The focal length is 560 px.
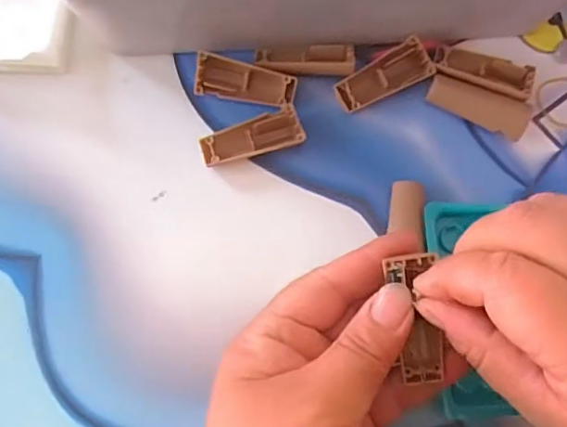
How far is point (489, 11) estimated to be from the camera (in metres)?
0.27

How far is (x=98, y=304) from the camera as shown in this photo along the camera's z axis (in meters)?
0.26

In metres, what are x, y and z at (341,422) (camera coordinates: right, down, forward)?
(0.019, 0.068, 0.185)

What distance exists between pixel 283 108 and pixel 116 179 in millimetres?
89

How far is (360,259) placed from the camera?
0.22 meters

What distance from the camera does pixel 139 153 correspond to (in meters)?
0.28

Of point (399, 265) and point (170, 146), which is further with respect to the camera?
point (170, 146)

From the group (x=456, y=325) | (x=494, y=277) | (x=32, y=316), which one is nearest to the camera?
(x=494, y=277)

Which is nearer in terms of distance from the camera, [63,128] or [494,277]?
[494,277]

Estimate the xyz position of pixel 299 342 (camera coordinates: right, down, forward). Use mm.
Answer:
(6, 48, 211)

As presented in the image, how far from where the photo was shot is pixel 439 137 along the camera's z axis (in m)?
0.28

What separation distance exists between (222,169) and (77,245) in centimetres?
7.8

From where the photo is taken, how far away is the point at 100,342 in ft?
0.85

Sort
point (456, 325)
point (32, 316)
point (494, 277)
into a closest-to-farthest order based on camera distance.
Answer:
1. point (494, 277)
2. point (456, 325)
3. point (32, 316)

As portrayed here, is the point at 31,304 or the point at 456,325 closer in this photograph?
the point at 456,325

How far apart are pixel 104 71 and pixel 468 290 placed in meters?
0.21

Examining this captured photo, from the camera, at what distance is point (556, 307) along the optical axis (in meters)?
0.16

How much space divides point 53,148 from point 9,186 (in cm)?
2.7

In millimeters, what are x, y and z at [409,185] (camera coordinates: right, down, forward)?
(61, -14, 272)

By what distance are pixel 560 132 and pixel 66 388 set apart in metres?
0.27

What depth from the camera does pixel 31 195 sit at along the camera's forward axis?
0.894ft

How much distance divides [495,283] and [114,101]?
204 millimetres

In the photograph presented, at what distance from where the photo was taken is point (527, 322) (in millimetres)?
168
